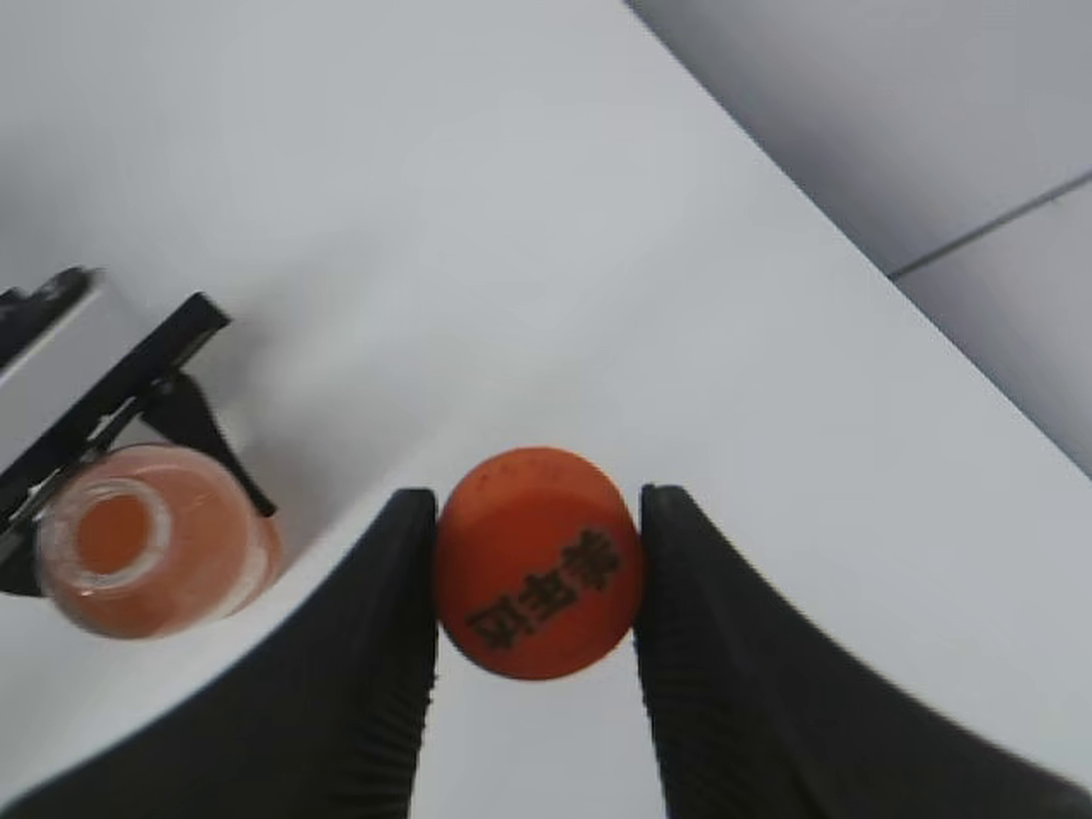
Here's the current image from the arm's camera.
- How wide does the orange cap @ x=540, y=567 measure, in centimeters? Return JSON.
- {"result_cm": 2.7}
